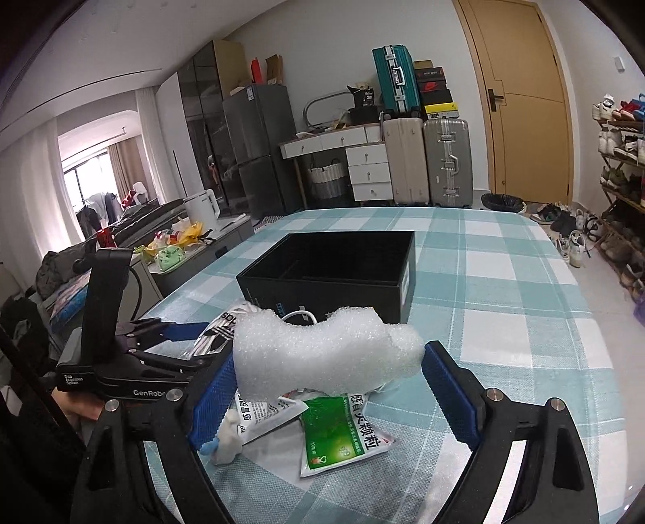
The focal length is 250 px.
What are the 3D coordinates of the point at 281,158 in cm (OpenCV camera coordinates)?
(-51.4, -117.0, 215.8)

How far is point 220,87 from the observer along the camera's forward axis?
1840 millimetres

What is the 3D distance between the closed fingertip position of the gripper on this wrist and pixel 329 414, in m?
0.075

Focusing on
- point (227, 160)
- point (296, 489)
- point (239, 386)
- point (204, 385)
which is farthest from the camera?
point (227, 160)

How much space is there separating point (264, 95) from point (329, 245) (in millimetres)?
2388

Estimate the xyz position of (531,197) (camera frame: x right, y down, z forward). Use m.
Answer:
(1.833, -0.765, 1.677)

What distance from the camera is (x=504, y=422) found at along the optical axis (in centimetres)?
5.4

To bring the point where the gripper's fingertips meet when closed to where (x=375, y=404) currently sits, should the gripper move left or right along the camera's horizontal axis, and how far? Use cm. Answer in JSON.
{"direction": "right", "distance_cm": 3.2}

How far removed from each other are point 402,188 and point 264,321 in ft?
6.384

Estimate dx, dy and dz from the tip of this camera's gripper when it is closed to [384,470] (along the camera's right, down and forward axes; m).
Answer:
(0.033, 0.095, 0.002)

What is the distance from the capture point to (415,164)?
1661 mm

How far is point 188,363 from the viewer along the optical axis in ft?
0.509

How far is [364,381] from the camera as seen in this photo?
10.7 cm

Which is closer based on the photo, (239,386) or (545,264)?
(239,386)

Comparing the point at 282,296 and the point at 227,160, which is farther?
the point at 227,160

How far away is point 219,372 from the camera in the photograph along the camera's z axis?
84mm

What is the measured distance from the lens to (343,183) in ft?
6.890

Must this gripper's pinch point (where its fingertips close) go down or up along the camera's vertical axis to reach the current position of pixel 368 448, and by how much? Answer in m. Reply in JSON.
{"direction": "down", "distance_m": 0.076}

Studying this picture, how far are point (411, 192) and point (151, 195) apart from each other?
393.1cm

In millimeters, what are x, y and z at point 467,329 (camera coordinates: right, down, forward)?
(137, 51, 226)

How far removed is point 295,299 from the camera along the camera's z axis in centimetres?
23.7

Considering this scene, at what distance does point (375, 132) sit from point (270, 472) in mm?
2041

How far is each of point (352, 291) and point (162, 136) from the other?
4026 millimetres

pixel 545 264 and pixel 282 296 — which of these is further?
pixel 545 264

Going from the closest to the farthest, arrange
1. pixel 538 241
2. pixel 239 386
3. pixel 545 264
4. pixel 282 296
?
pixel 239 386
pixel 282 296
pixel 545 264
pixel 538 241

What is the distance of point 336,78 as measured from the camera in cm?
178.8

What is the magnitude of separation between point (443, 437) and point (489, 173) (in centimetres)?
237.2
